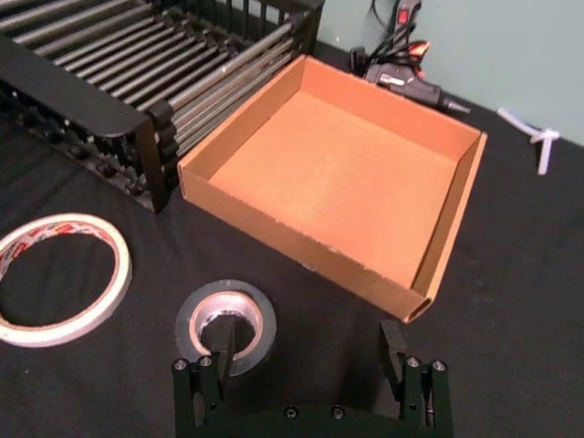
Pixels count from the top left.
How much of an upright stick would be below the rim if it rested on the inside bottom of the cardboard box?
1.5 inches

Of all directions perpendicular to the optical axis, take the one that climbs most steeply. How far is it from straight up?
53°

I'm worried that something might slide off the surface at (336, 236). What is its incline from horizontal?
1°

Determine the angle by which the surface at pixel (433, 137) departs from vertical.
3°

